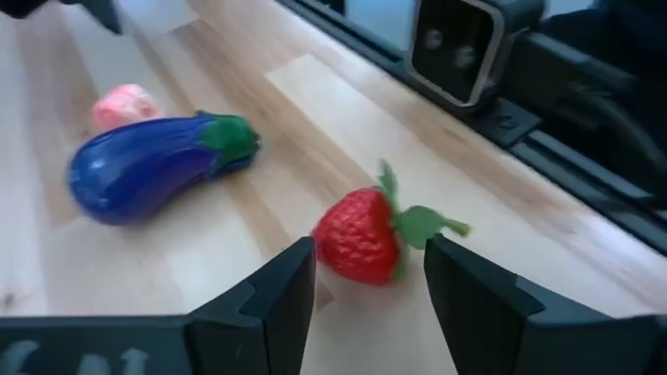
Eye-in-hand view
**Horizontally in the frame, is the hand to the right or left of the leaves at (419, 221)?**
Left

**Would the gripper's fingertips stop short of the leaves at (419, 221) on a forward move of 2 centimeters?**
No

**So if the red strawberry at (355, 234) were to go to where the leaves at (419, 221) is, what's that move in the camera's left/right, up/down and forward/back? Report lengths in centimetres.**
Right: 2 centimeters, up: 0 centimeters, forward: 1 centimeter

